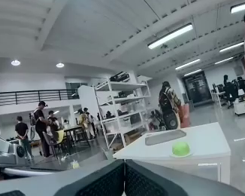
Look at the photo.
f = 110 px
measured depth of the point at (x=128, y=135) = 2.8 metres
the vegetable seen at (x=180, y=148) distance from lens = 0.6 metres
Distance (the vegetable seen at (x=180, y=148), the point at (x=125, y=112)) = 2.3 metres
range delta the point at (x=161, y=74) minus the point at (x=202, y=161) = 4.9 metres
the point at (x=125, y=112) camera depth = 2.9 metres
